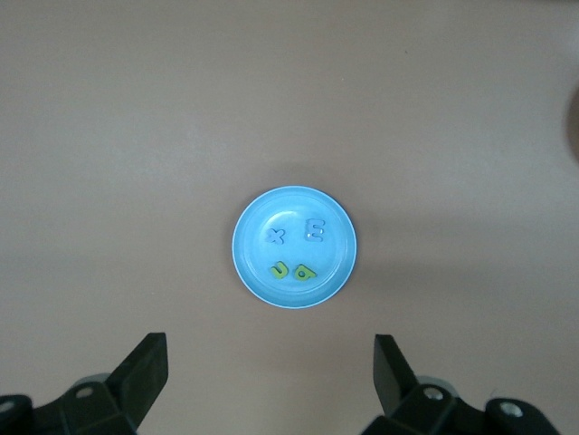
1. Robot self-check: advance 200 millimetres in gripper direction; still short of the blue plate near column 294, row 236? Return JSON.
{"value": true}
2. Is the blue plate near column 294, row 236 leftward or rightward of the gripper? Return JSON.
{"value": "right"}
